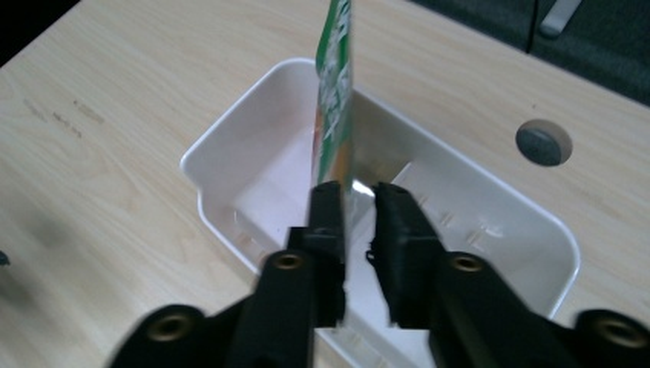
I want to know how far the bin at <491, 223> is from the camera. It's 265 mm away.
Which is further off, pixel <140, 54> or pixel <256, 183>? Pixel <140, 54> is more distant.
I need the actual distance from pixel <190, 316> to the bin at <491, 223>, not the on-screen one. They're about 260 mm apart.
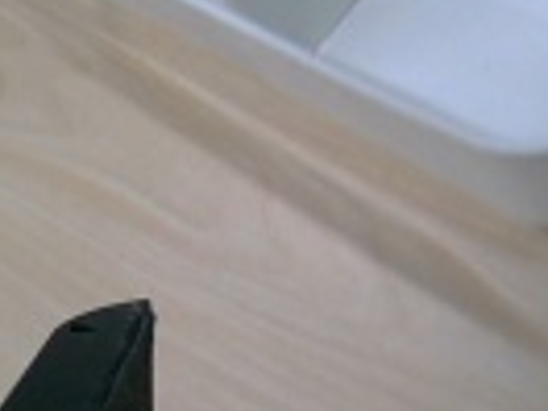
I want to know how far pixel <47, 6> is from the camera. It's 345 mm away.
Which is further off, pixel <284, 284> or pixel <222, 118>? Pixel <222, 118> is more distant.
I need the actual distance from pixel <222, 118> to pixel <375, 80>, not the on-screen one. They're about 49 mm apart.
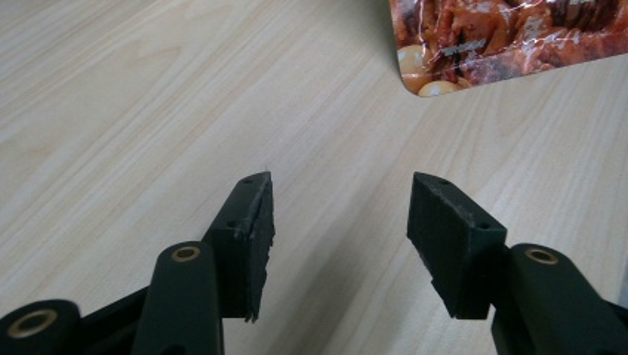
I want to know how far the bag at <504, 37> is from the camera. It's 170 mm away.
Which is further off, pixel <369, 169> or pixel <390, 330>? Pixel <369, 169> is more distant.
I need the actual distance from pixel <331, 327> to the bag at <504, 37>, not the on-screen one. They're about 170 mm apart.
